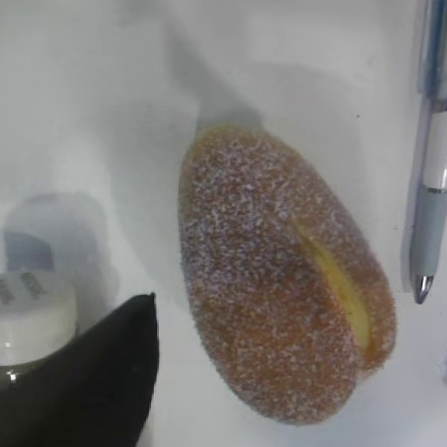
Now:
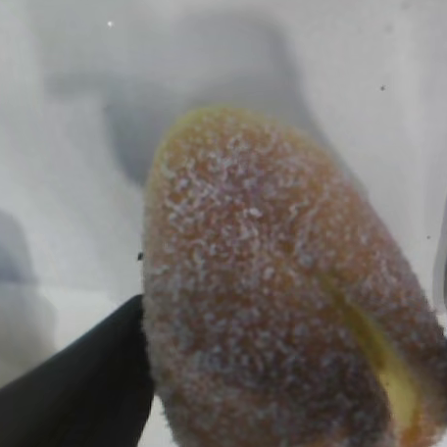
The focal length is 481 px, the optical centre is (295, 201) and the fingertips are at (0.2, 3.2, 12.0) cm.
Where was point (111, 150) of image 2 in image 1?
[169, 157]
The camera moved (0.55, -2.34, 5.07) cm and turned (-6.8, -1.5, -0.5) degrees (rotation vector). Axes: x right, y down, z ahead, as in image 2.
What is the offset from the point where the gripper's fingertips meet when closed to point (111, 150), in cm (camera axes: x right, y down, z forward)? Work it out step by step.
Match in image 1: (169, 157)
Lens distortion: small
Corrected for the turn = (169, 157) rotated by (6.8, 1.5, 0.5) degrees = (181, 98)
Shift in x = 181 − 111 = 70 px
Pixels from centre = 181 − 295 = -114 px
Depth = (focal length × move right − pixels from centre × move ahead) / shift = (481 × 0.55 − (-114) × 5.07) / 70 = (264.55 − (-577.98)) / 70 = 842.53 / 70 = 12.0 cm
Right of the camera = (x − centre x) × depth / focal length = (111 − 295) × 12.0 / 481 = -4.6 cm
Down from the camera = (y − centre y) × depth / focal length = (150 − 201) × 12.0 / 481 = -1.3 cm
From the fingertips = (right, down, depth) − fingertips = (-4.6, -1.3, 12.0) − (0.2, 3.2, 12.0) = (-4.8, -4.5, 0.0) cm
Is that point where the fingertips would close? no
